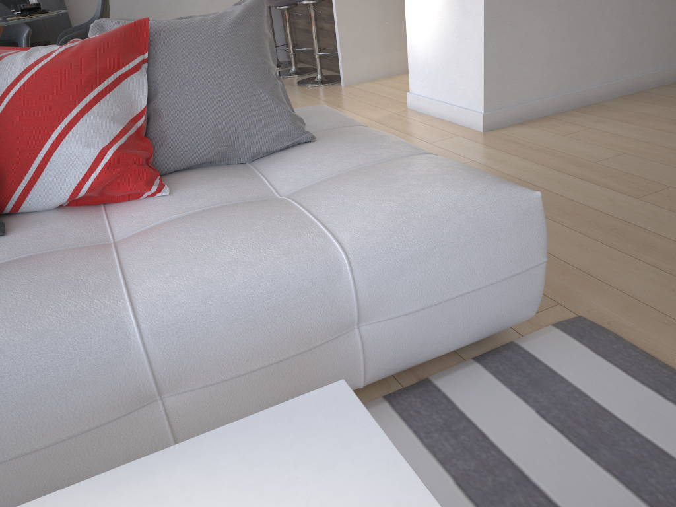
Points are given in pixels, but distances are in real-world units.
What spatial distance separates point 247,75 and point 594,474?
4.20ft

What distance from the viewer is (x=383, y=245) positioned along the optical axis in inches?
46.9

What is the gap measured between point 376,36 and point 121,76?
3.38m

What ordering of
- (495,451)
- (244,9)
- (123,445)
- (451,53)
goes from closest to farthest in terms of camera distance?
1. (123,445)
2. (495,451)
3. (244,9)
4. (451,53)

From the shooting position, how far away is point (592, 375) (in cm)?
133

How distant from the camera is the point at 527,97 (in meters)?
3.16

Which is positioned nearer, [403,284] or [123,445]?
[123,445]

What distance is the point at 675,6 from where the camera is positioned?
132 inches

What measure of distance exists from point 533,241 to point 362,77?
357 cm

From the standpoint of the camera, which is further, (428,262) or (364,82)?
(364,82)

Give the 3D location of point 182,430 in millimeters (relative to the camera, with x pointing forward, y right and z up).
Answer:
(1126, -299, -341)

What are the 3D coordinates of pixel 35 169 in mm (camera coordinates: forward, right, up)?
(1425, -737, 205)

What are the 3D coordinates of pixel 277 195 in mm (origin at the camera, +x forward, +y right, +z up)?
(1494, -154, 149)

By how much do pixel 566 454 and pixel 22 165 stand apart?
1.38 meters

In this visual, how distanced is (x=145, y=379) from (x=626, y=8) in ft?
10.8

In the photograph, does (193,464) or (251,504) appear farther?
(193,464)

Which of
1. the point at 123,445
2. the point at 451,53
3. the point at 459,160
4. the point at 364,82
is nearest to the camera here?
the point at 123,445

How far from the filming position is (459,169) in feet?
4.63

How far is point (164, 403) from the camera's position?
1094 millimetres

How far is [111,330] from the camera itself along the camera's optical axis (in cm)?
102

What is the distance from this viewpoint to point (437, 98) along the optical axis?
11.3 feet

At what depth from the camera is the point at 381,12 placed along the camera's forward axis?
449 centimetres

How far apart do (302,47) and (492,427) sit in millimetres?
5075
